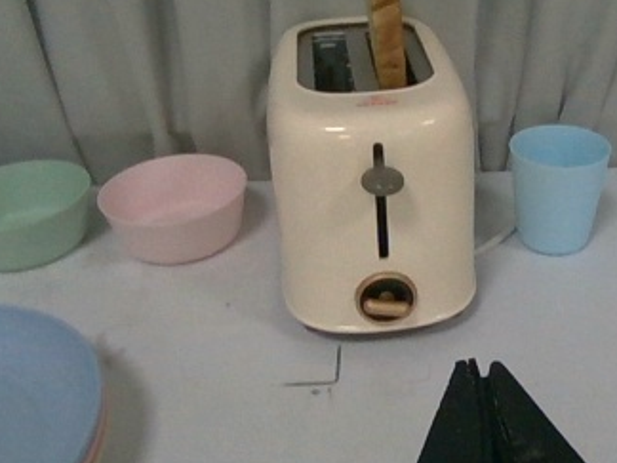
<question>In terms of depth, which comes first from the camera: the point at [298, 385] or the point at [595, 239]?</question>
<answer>point at [298, 385]</answer>
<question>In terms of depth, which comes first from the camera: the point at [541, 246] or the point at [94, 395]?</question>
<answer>point at [94, 395]</answer>
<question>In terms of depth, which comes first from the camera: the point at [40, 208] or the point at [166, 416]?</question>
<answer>point at [166, 416]</answer>
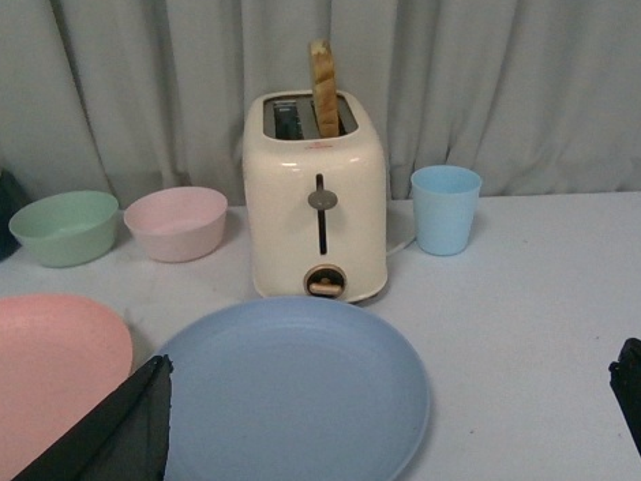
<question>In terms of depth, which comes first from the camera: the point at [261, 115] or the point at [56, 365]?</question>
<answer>point at [56, 365]</answer>
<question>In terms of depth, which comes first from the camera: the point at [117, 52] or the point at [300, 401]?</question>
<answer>point at [300, 401]</answer>
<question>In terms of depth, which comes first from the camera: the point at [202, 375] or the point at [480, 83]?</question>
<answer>point at [202, 375]</answer>
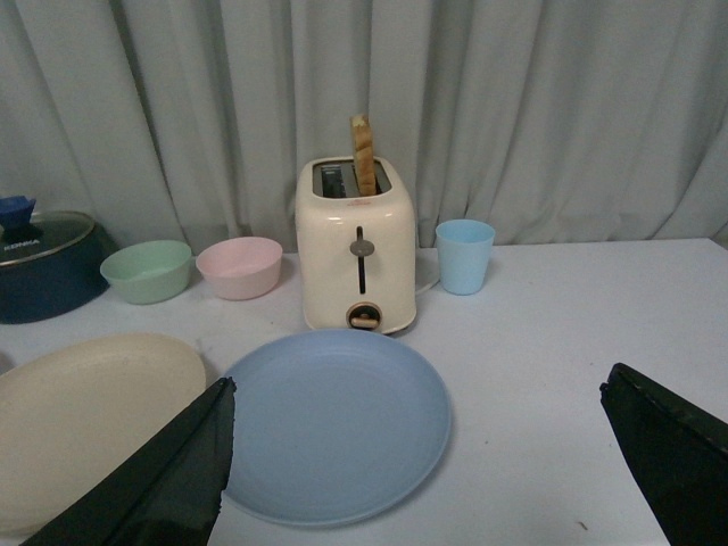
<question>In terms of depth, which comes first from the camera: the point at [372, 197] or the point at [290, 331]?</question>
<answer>point at [372, 197]</answer>
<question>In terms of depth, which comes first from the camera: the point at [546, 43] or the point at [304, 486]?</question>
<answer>point at [304, 486]</answer>
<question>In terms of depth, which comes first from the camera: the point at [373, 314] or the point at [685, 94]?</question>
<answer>point at [373, 314]</answer>
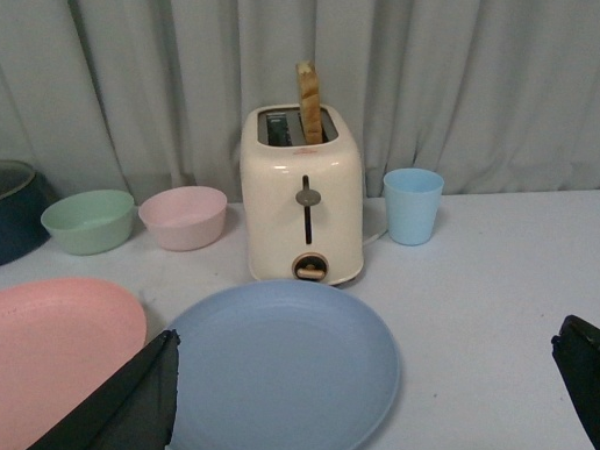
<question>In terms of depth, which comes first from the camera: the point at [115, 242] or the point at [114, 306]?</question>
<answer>point at [114, 306]</answer>
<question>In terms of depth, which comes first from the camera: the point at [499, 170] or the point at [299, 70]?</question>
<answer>point at [299, 70]</answer>
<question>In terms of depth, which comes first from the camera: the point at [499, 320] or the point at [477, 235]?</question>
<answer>point at [499, 320]</answer>
